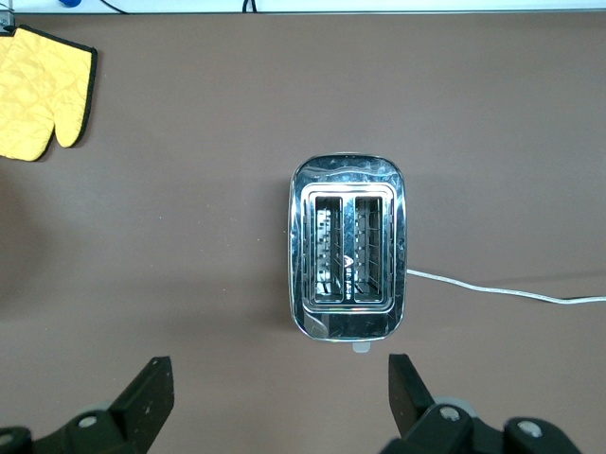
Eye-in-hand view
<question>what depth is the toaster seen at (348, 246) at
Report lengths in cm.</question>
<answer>48 cm</answer>
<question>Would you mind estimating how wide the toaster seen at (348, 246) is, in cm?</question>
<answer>16 cm</answer>
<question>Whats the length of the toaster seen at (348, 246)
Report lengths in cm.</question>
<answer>25 cm</answer>
